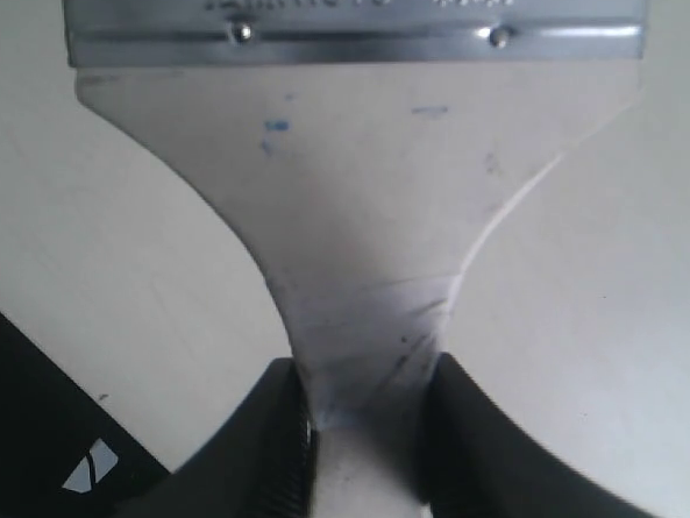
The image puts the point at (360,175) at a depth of 0.08 m.
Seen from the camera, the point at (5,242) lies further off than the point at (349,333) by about 0.17 m.
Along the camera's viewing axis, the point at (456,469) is 0.09 m out.
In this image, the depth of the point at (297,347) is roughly 0.09 m.
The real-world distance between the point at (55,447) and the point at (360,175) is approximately 0.27 m.
